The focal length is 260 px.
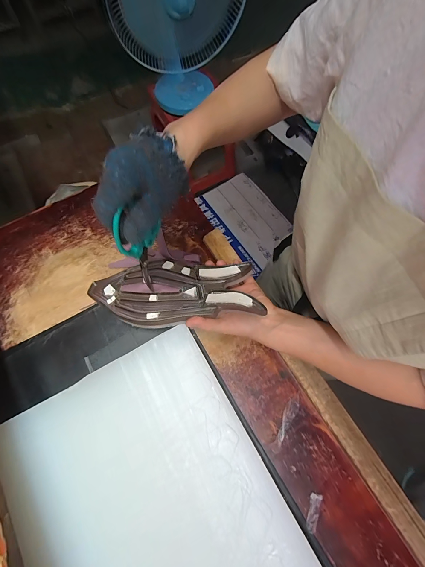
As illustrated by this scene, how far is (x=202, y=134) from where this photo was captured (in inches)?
10.89

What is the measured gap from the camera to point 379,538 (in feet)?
1.124

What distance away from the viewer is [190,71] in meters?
1.080

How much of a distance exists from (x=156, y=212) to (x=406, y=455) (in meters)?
1.471

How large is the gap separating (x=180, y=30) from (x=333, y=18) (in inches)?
35.33

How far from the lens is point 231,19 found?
0.904m

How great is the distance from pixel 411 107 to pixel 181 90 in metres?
1.163

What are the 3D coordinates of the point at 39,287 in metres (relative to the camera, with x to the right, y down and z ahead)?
(-0.299, 0.008, 0.455)

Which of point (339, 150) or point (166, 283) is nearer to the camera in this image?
point (339, 150)

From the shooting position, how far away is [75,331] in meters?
0.427

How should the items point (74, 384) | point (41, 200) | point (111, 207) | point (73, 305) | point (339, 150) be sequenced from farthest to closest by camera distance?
point (41, 200) → point (73, 305) → point (74, 384) → point (111, 207) → point (339, 150)

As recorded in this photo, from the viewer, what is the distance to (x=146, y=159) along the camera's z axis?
0.808 ft

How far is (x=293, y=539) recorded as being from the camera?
30.8 centimetres

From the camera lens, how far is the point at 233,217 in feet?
4.521

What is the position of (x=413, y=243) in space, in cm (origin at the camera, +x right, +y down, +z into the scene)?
(14.7, -3.0, 19.3)

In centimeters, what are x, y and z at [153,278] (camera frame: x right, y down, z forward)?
(-9.3, -0.8, 41.6)

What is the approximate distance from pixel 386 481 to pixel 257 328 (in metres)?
0.257

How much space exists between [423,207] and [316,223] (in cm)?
9.2

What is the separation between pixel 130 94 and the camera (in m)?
1.727

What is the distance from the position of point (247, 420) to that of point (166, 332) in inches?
6.95

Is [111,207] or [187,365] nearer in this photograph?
[111,207]

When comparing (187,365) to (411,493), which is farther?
(411,493)

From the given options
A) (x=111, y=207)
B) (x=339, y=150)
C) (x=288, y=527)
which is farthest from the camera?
(x=288, y=527)
